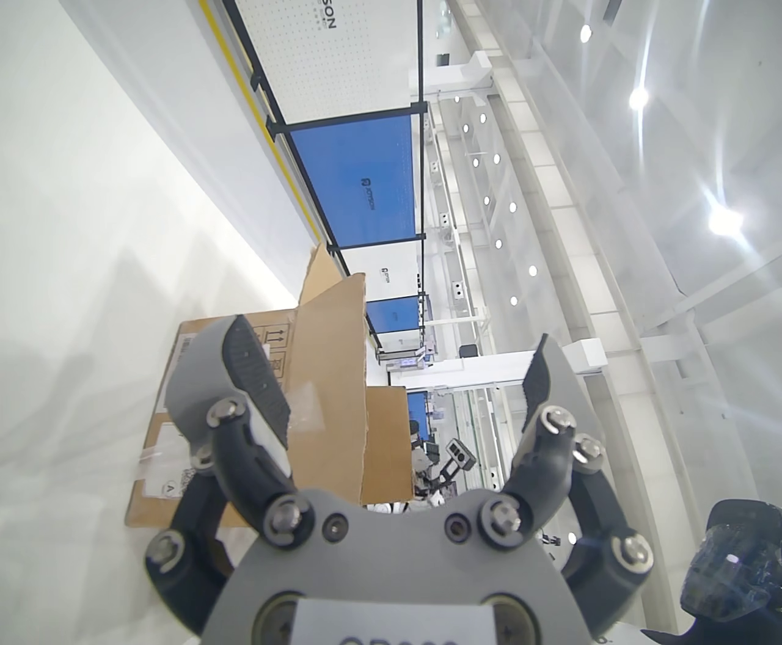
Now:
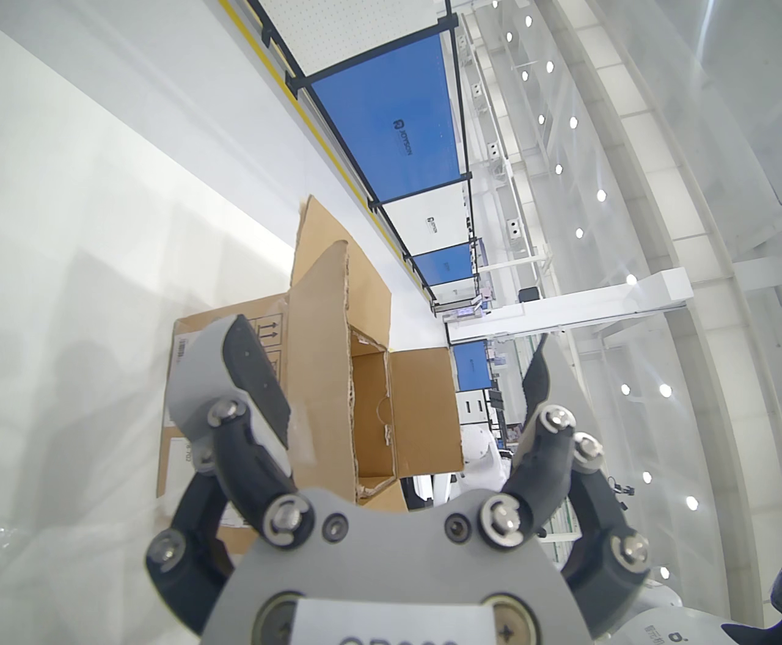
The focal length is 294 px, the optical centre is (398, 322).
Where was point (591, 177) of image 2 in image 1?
[525, 254]
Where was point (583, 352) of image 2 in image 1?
[515, 411]
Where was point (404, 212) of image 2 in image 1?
[360, 259]
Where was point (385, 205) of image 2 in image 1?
[343, 251]
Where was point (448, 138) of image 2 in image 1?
[407, 202]
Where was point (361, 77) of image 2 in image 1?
[338, 137]
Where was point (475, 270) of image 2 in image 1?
[421, 323]
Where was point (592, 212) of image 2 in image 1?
[525, 284]
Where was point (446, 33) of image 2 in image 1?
[416, 115]
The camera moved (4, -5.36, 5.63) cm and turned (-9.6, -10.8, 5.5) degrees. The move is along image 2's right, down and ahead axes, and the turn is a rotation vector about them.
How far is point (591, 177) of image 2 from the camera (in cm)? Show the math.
Match in image 1: (525, 254)
Lens distortion: small
With the camera's turn undone = (525, 254) rotated by (9.6, 10.8, -5.5) degrees = (597, 171)
Disparity in x = 597 - 591 = 6 px, too small to triangulate
Depth ≈ 670.2 cm
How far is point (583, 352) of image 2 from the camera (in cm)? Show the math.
Match in image 1: (515, 411)
Lens distortion: small
With the camera's turn undone = (515, 411) rotated by (9.6, 10.8, -5.5) degrees = (586, 351)
Disparity in x = 586 - 583 = 3 px, too small to triangulate
Depth ≈ 740.6 cm
